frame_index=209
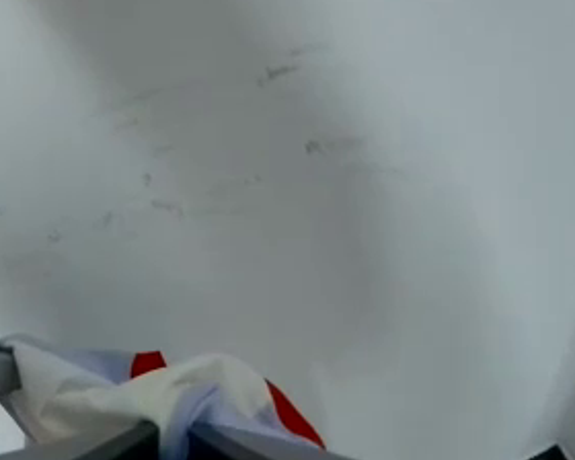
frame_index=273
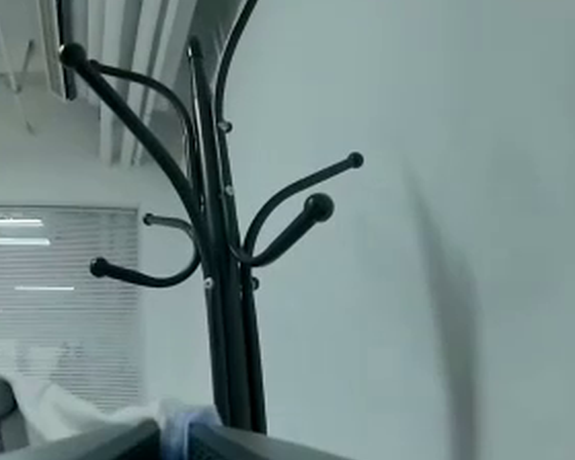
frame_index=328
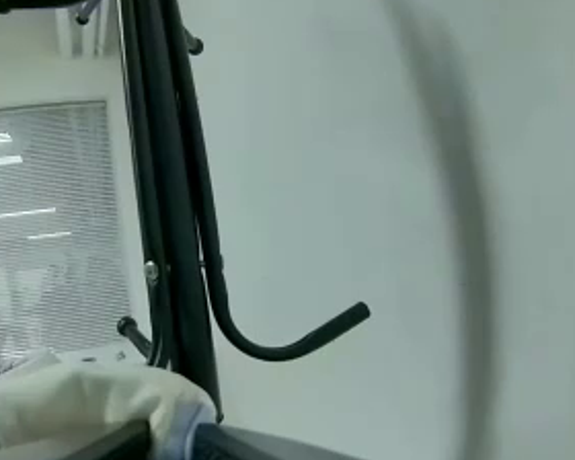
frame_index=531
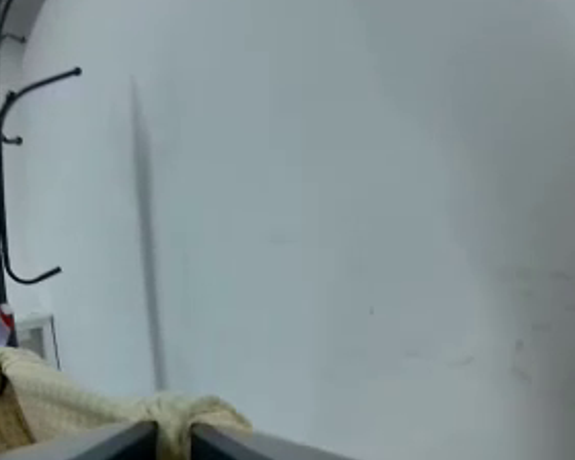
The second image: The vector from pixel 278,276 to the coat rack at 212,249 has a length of 66 centimetres.
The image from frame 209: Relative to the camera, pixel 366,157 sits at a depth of 34 centimetres.
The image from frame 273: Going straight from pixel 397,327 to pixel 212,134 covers 46 centimetres.
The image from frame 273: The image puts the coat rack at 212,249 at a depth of 30 centimetres.
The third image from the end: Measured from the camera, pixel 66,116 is 211 centimetres away.
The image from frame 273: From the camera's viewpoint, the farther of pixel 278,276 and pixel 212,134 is pixel 278,276.
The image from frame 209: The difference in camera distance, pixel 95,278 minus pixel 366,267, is -7 centimetres.
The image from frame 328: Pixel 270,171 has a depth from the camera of 80 centimetres.
